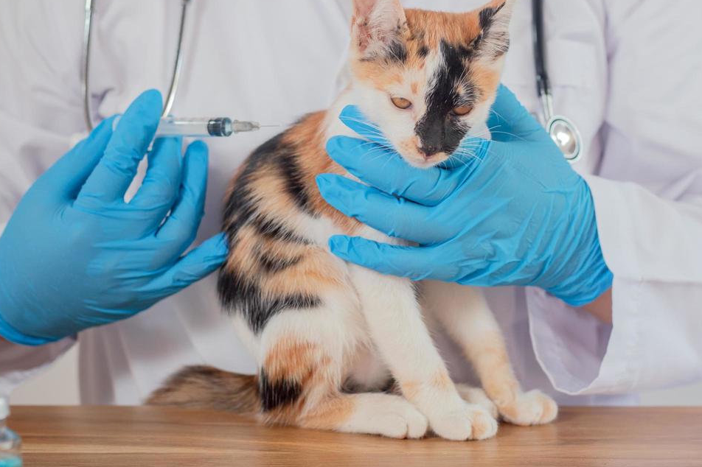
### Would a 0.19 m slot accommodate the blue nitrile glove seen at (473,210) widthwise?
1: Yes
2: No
1

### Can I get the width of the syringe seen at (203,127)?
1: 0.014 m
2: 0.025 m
1

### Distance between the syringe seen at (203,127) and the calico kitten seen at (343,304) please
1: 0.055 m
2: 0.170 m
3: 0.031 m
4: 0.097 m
2

